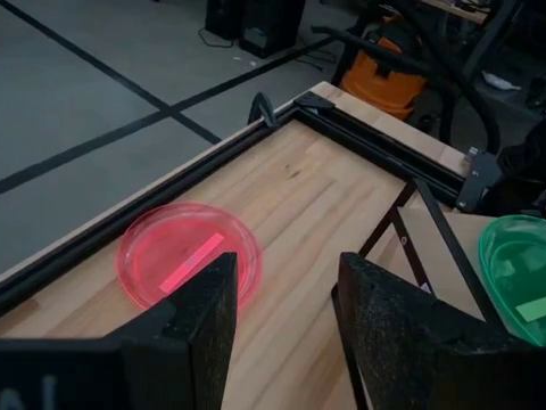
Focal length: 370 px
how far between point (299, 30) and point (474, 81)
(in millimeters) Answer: roughly 1785 mm
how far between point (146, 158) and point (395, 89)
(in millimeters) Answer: roughly 1525 mm
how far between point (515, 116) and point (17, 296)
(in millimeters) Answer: roughly 2877 mm
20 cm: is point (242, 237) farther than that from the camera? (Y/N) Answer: Y
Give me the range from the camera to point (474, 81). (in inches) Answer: Approximately 94.8 in.
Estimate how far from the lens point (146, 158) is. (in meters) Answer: Its depth is about 1.790 m.
